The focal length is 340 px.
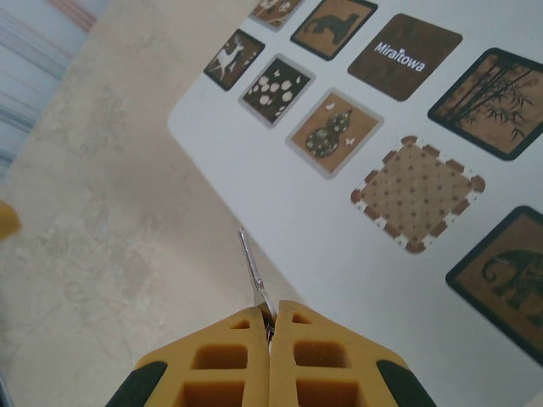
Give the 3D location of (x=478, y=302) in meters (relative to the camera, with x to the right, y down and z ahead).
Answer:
(0.073, 0.035, 0.115)

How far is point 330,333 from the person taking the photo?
7.5 cm

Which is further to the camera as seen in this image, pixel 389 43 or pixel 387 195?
pixel 389 43

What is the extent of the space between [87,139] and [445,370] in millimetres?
496

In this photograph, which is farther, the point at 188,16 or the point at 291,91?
the point at 188,16

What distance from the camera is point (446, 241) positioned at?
0.413 feet

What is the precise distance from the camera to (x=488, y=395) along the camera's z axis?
107 mm

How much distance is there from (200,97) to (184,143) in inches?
1.37

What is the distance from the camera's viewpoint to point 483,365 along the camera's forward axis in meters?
0.110

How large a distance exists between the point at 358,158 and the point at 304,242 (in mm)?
46

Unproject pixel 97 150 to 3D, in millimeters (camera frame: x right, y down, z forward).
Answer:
(-229, -68, 444)

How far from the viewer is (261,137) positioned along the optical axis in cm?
19.0

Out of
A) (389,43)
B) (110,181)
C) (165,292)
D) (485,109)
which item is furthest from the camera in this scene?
(110,181)

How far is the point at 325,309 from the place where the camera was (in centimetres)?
14.2

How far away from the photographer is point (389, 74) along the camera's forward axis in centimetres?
16.1

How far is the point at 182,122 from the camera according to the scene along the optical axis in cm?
23.3

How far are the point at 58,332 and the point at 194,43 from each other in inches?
14.54

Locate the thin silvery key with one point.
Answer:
[253, 273]
